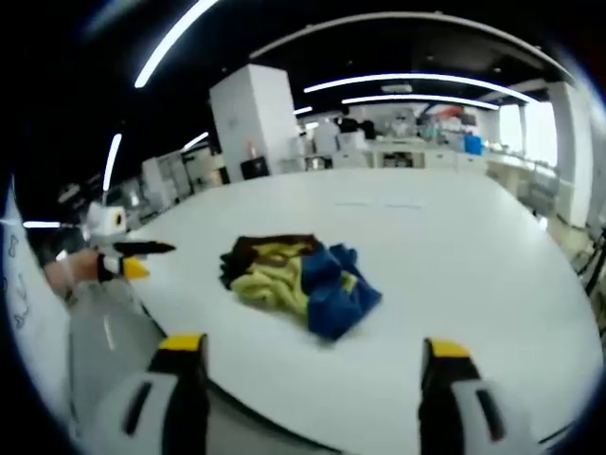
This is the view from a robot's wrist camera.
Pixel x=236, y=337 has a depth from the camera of 245 mm.
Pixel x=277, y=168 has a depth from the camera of 2888 mm.
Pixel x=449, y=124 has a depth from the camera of 4069 mm.
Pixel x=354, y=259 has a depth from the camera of 337 mm.
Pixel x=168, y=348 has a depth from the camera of 74 mm.
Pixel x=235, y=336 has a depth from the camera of 248 mm.
